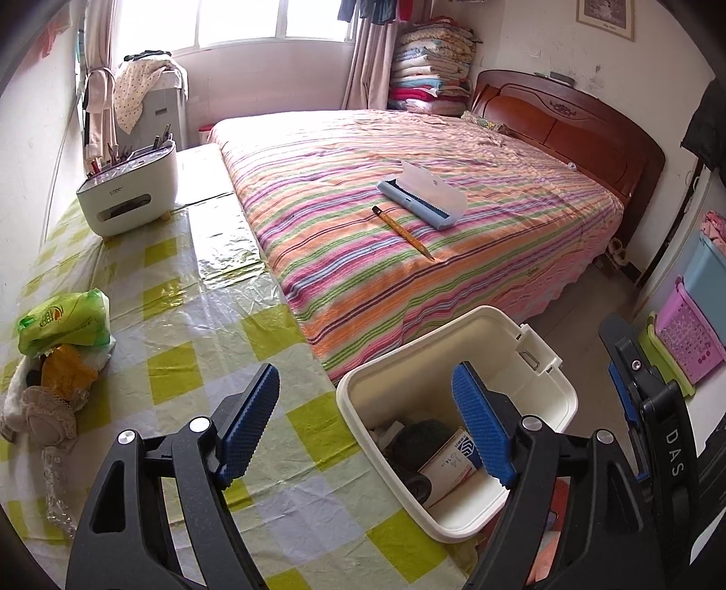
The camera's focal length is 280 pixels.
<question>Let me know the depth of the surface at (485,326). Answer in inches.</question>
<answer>I'd say 12.2 inches.</answer>
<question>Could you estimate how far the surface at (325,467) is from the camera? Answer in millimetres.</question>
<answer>The surface at (325,467) sits about 178 millimetres away.</answer>
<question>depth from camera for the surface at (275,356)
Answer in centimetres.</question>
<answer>Maybe 24.2 centimetres.</answer>
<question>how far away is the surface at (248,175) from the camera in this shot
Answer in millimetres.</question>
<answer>Depth: 558 millimetres.</answer>
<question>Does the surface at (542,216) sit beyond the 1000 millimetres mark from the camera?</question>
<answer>no</answer>
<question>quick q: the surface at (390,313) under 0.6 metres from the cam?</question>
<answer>yes</answer>
